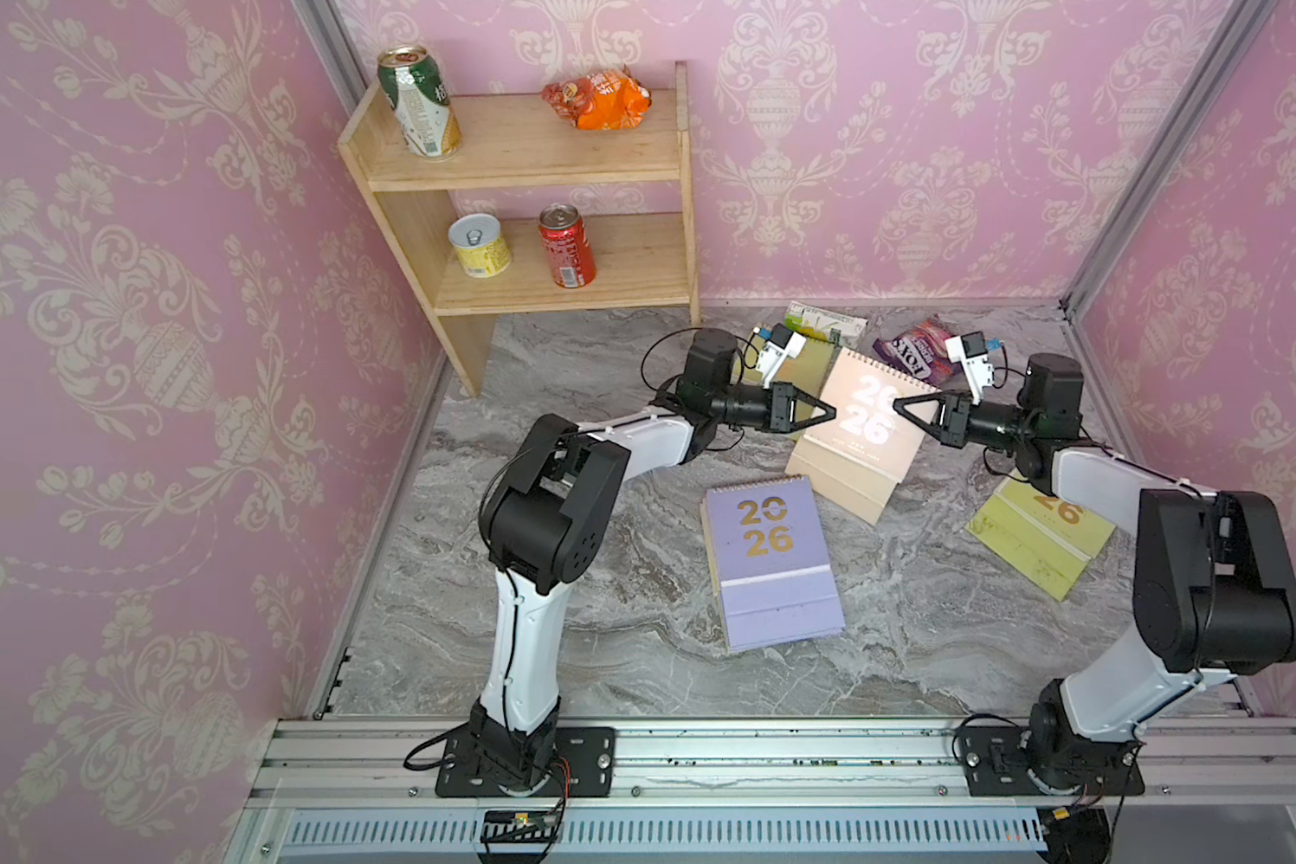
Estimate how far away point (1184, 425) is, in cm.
97.5
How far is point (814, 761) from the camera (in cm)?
76.8
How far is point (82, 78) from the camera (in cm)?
55.2
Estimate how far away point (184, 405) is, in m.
0.659
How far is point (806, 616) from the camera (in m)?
0.828
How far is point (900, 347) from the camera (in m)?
1.116
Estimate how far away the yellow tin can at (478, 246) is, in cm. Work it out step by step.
Opposite edges: (471, 213), (486, 280)
Real size ≈ 10.4 cm
Size in pixels = √((486 − 471)² + (280 − 213)²) = 69 px
Focal length ≈ 640 px
Depth = focal length × real size ÷ size in pixels = 640 × 10.4 ÷ 69 = 96.5 cm
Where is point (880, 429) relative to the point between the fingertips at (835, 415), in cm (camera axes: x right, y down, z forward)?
6.1, 2.0, -0.3
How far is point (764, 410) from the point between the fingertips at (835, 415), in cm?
10.8
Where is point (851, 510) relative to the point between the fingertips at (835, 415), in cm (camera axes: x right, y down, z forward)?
2.8, 13.9, 3.6
